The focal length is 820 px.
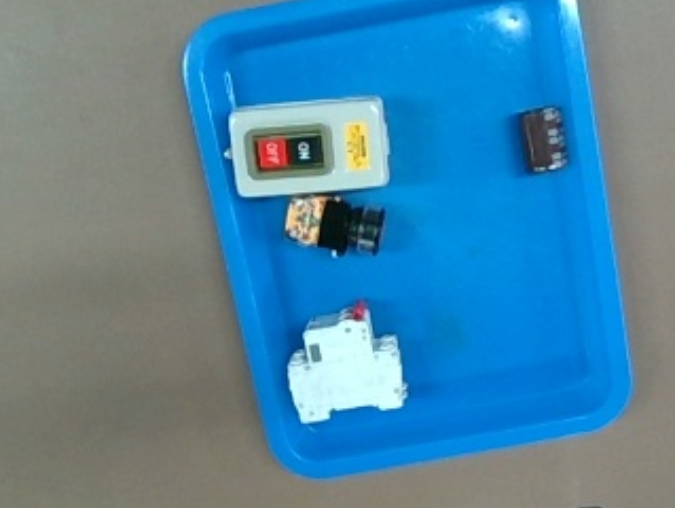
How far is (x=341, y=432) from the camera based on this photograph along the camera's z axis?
1.989 ft

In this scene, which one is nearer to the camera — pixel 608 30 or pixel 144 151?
pixel 608 30

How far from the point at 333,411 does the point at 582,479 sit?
0.20 meters

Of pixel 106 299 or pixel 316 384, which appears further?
pixel 106 299

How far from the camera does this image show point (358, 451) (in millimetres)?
592

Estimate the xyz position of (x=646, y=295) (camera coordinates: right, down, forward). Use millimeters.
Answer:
(225, 30, 584)

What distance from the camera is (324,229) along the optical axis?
56.0 cm

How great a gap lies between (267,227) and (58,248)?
155mm

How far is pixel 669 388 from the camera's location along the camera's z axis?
597 millimetres

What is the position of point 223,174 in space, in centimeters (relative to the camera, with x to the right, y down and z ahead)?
(-7.5, -5.3, 55.3)

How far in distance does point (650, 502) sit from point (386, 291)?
26.4 cm

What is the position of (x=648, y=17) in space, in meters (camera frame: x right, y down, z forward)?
(0.213, -0.161, 0.545)

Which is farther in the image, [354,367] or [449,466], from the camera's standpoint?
[449,466]

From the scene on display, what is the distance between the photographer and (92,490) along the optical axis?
64.5 cm

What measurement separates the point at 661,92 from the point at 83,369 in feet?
1.52

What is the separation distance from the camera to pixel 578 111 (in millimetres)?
535

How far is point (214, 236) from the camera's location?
59.7 cm

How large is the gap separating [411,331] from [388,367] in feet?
0.13

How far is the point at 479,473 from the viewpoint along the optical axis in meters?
0.62

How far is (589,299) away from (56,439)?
412 millimetres

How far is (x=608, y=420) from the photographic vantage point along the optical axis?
0.57m
